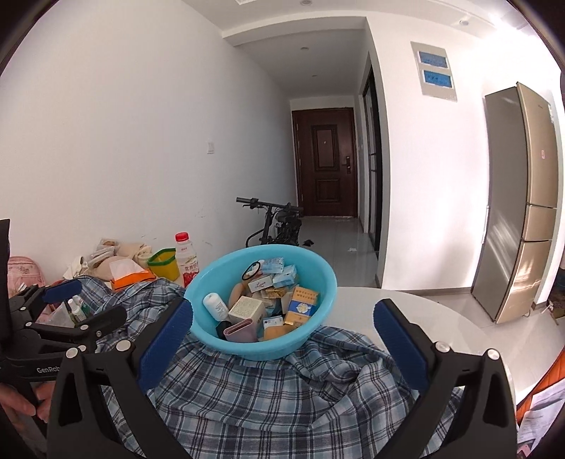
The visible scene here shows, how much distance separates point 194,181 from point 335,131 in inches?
131.45

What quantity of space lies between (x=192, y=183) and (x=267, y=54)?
1.845 m

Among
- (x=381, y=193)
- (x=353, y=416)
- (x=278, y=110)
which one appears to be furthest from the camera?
(x=278, y=110)

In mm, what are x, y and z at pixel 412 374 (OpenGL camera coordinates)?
(53, -56, -63)

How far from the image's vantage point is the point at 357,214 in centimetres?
413.8

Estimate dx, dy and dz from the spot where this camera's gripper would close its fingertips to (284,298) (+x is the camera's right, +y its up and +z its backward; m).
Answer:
(0.004, -0.094, -0.323)

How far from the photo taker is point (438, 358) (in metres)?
0.057

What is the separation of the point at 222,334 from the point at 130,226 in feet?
2.440

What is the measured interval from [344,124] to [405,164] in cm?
283.0

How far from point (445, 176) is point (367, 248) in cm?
162.4

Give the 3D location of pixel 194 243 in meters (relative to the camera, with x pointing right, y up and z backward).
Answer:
(-0.558, -0.040, -1.316)

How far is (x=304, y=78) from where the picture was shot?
8.544 ft

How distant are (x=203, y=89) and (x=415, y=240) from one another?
1950 mm

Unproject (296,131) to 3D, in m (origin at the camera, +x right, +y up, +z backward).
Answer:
(0.299, 2.066, -3.903)

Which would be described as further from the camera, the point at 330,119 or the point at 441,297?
the point at 330,119

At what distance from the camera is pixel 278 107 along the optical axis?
2955 millimetres

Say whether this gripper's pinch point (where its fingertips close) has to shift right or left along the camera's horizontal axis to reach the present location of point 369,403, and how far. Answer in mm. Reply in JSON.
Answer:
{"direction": "right", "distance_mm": 131}

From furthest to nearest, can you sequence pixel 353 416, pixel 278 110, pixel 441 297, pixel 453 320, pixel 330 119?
pixel 330 119 > pixel 278 110 > pixel 441 297 > pixel 453 320 > pixel 353 416

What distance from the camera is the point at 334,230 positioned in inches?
139.84

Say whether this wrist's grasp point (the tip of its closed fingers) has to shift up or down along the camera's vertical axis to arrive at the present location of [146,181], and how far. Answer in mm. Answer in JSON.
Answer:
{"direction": "up", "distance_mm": 311}

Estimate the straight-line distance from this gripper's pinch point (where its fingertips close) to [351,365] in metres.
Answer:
0.272

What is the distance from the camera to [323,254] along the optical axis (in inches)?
105.51

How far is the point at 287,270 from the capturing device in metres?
0.472

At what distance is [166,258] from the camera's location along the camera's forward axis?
0.766 m

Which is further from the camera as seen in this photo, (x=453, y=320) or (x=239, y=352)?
(x=453, y=320)

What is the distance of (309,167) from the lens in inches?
161.02
